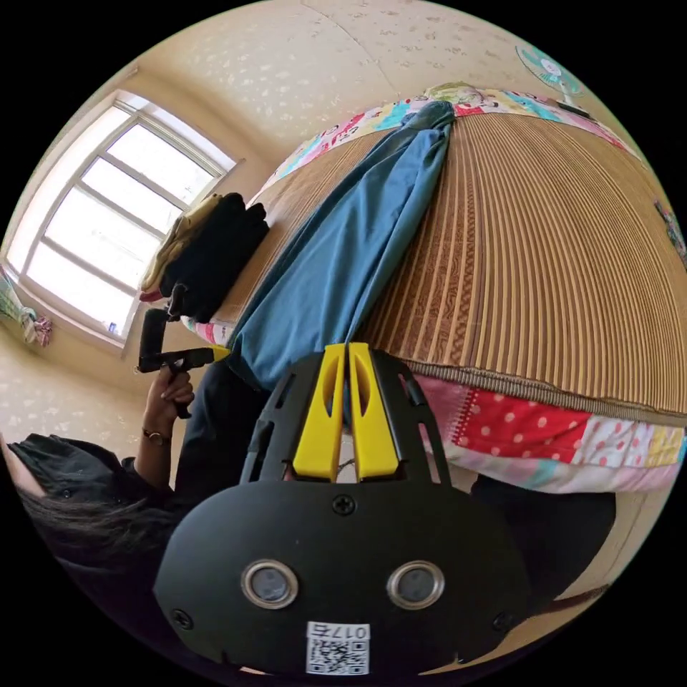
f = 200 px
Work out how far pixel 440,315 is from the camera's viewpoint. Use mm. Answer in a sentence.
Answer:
In this image, the depth of pixel 440,315 is roughly 174 mm.
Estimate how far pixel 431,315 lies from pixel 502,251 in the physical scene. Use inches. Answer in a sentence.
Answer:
A string stretched from pixel 502,251 to pixel 431,315 would measure 4.3 in.
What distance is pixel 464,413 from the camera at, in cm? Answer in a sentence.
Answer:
The camera is separated from pixel 464,413 by 14.9 cm.
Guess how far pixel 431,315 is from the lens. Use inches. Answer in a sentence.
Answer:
The distance from the camera to pixel 431,315 is 7.0 in.
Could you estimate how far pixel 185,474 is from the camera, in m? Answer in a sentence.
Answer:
The depth of pixel 185,474 is 0.280 m.
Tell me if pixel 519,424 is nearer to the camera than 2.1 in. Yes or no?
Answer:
No.
